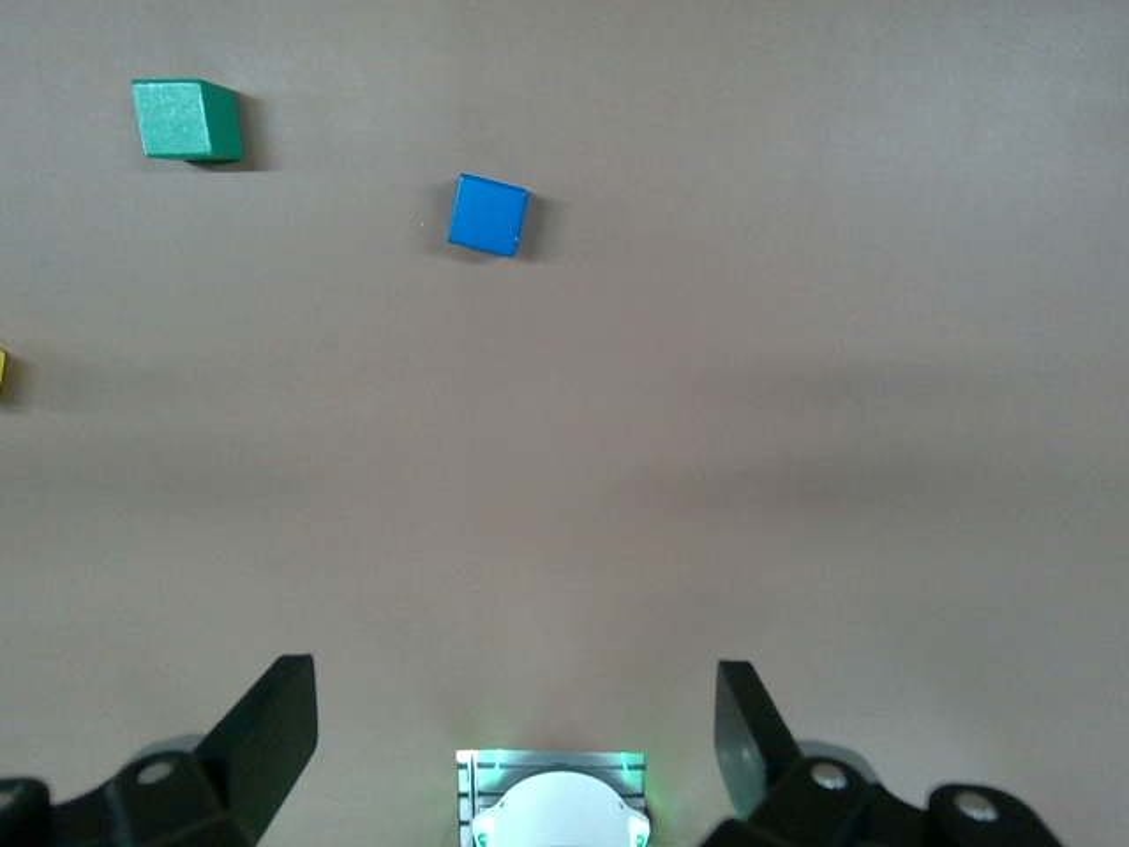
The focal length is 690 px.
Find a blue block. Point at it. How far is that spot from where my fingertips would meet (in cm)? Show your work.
Where the fingertips would meet: at (524, 674), depth ≈ 16.4 cm
Blue block: at (487, 212), depth ≈ 49.2 cm
Ahead = object depth − fingertip depth = 49.2 − 16.4 = 32.8 cm
Right of the fingertips ≈ -4.8 cm
Down from the fingertips ≈ -21.4 cm
Straight-line distance = √(ahead² + right² + down²) = √(32.8² + (-4.8)² + (-21.4)²) = 39.5 cm
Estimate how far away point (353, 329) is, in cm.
56.3
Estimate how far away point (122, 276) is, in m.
0.549
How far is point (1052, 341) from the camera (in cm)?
56.9
